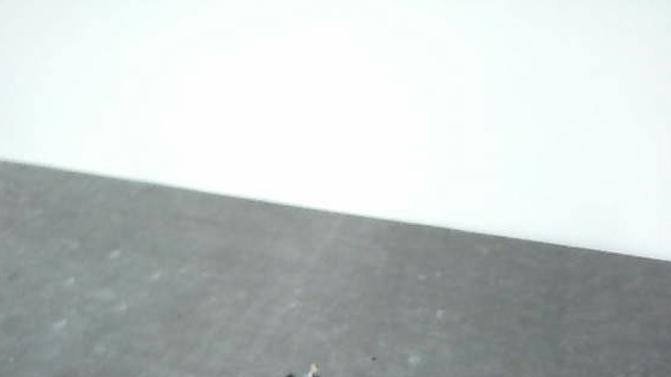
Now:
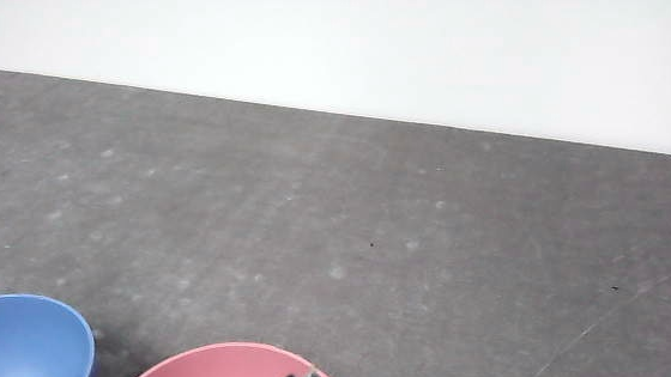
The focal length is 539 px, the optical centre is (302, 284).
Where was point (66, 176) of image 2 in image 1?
[73, 280]
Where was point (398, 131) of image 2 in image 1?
[398, 231]
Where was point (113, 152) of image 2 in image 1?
[120, 253]
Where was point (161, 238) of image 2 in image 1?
[164, 351]
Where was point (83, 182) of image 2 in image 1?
[89, 287]
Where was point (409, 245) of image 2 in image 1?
[410, 360]
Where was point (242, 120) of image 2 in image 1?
[246, 218]
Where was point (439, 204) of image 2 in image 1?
[439, 313]
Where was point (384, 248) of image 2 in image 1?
[385, 363]
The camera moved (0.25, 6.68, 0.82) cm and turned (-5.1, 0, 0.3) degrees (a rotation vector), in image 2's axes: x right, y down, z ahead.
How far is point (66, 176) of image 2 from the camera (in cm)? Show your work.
Match in image 1: (73, 280)
Lens distortion: small
With the camera's turn undone = (73, 280) rotated by (5.1, 0, -0.3) degrees = (72, 233)
Parallax in y = 233 − 176 = 57 px
Pixels from centre = 233 − 284 = -51 px
Depth = (focal length × move down − pixels from centre × move ahead) / parallax = (539 × 6.68 − (-51) × 0.82) / 57 = (3600.52 − (-41.82)) / 57 = 3642.34 / 57 = 63.9 cm
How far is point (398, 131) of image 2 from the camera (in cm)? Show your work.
Match in image 1: (398, 231)
Lens distortion: small
With the camera's turn undone = (398, 231) rotated by (5.1, 0, -0.3) degrees = (399, 181)
Parallax in y = 181 − 131 = 50 px
Pixels from centre = 181 − 284 = -103 px
Depth = (focal length × move down − pixels from centre × move ahead) / parallax = (539 × 6.68 − (-103) × 0.82) / 50 = (3600.52 − (-84.46)) / 50 = 3684.98 / 50 = 73.7 cm
